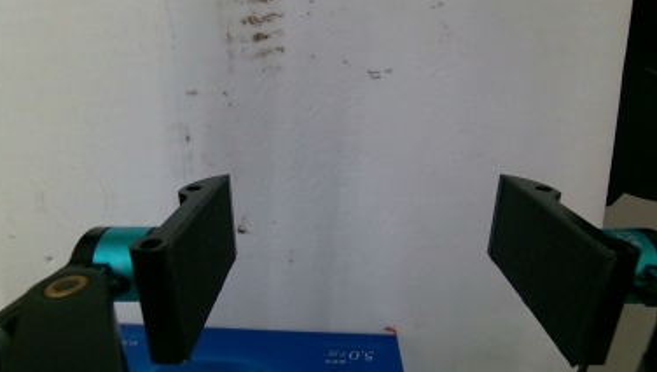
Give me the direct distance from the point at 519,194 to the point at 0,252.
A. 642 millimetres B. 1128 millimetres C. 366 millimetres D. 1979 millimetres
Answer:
C. 366 millimetres
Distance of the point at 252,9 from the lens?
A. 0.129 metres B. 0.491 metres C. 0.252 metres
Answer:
C. 0.252 metres
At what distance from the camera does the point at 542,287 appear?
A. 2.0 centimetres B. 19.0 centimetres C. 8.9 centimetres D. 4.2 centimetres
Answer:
C. 8.9 centimetres
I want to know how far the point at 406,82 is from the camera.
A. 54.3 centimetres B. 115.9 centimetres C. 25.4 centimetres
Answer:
C. 25.4 centimetres
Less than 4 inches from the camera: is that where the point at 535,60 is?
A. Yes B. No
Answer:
B. No
